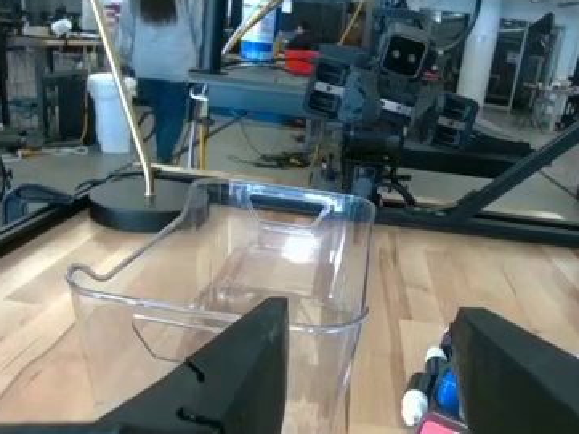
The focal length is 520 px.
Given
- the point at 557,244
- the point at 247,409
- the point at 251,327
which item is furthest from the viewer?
the point at 557,244

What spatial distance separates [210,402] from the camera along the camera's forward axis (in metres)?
0.063

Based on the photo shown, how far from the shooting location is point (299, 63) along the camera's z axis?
1264mm

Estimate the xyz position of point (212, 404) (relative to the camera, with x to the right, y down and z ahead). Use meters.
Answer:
(-0.009, 0.023, 0.063)

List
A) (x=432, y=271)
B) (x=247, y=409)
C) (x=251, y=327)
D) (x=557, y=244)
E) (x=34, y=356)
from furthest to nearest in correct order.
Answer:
(x=557, y=244), (x=432, y=271), (x=34, y=356), (x=251, y=327), (x=247, y=409)

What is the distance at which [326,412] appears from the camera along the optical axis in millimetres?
289

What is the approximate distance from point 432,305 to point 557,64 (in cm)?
292.2

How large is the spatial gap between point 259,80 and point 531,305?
727 mm

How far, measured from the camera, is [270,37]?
1.338 m

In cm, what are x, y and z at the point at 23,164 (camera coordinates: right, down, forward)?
(-153.9, -30.5, 313.4)

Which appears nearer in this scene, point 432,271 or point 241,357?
point 241,357

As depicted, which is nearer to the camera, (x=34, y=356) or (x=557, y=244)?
(x=34, y=356)

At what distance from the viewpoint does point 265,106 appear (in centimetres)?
102.3

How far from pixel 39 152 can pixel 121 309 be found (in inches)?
134.29

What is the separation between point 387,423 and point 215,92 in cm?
83.0

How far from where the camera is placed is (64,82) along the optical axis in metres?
3.602

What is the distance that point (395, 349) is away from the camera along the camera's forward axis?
41.8 centimetres

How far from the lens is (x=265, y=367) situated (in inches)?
3.08

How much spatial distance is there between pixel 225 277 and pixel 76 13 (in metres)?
4.044

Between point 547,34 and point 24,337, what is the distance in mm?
3154

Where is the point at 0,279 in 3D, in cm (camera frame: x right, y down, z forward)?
(-24.4, 5.4, 45.7)

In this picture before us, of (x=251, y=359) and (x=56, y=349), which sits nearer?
(x=251, y=359)

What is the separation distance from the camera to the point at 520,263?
0.590 meters
